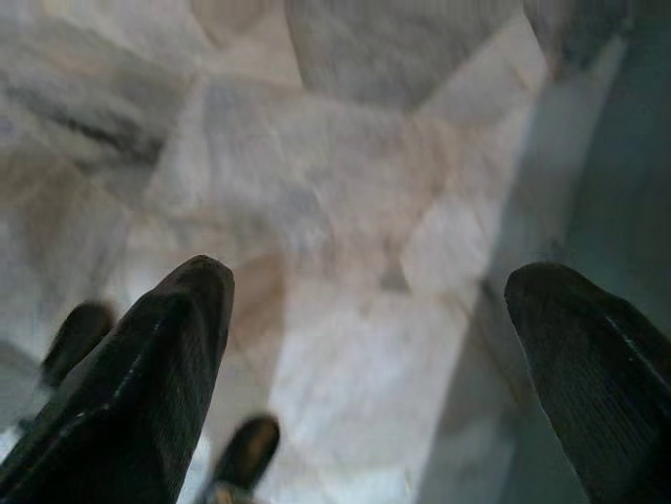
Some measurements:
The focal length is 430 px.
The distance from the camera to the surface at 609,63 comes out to 873 millimetres.
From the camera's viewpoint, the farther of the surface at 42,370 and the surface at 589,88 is the surface at 589,88.
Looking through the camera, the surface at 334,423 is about 662 millimetres away.
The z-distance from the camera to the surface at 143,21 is 727 millimetres.
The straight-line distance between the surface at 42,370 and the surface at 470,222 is 712 millimetres.
